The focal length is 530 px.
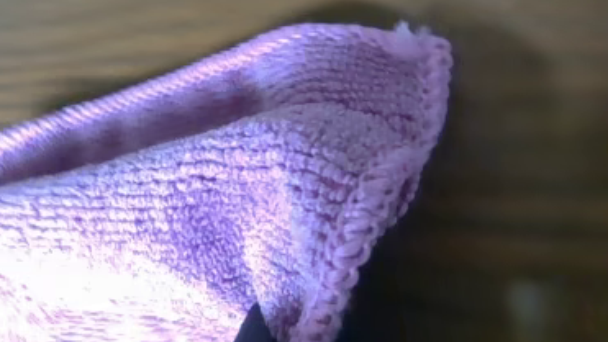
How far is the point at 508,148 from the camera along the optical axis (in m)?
0.087

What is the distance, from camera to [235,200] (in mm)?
101

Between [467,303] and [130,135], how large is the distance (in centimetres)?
8.6

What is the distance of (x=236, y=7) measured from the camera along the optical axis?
114 millimetres

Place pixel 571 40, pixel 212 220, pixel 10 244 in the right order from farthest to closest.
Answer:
pixel 10 244 → pixel 212 220 → pixel 571 40

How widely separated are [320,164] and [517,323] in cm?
4.1

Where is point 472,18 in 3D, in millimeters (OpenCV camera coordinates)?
(28, -25, 88)

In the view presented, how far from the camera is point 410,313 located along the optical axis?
0.097 m

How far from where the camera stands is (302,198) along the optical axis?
9.2 centimetres

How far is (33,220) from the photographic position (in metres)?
0.124

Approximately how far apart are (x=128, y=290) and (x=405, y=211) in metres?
0.063

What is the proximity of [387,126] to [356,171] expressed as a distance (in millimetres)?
11

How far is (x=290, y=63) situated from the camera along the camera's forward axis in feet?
0.342

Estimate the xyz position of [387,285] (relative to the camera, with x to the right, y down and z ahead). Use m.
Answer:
(0.015, 0.021, 0.100)

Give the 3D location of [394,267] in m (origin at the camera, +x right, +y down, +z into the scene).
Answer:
(0.016, 0.018, 0.099)

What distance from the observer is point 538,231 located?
85 millimetres

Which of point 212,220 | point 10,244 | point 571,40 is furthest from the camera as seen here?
point 10,244

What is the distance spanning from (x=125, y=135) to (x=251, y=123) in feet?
0.149

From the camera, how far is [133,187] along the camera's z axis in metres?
0.113

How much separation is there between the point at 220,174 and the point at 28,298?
0.223 ft

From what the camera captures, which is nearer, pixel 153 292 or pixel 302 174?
pixel 302 174

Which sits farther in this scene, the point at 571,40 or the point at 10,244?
the point at 10,244

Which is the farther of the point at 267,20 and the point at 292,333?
the point at 267,20
